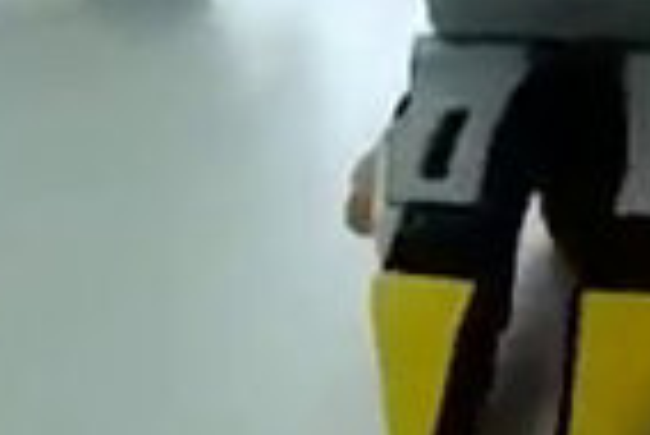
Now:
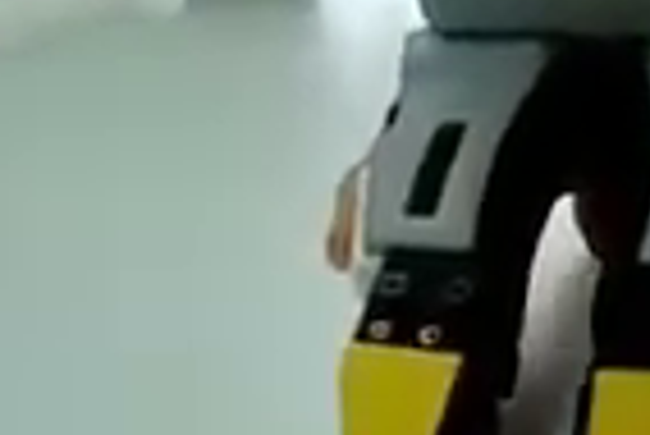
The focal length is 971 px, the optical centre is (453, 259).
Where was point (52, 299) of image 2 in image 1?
out of view
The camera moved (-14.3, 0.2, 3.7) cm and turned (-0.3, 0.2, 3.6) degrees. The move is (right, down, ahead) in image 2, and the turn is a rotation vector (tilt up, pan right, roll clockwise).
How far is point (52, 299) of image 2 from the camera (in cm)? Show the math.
Match in image 1: out of view, so can't triangulate
Depth: about 28.4 cm
